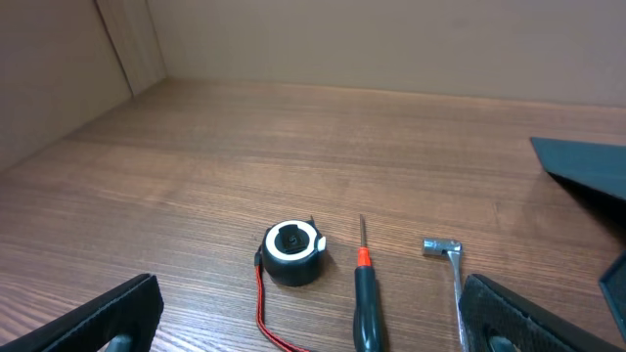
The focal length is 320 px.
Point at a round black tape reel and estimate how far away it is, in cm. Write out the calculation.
Location: (294, 242)
Edges: (293, 220), (293, 286)
Apparent span = 286 − 220 = 66 px
Real span ≈ 5.6 cm
Depth = focal length × real span ÷ apparent span = 320 × 5.6 ÷ 66 = 27.2 cm
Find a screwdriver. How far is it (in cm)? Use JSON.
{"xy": [368, 322], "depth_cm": 22.6}
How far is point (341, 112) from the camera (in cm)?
53.1
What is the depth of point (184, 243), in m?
0.316
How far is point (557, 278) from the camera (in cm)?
27.0
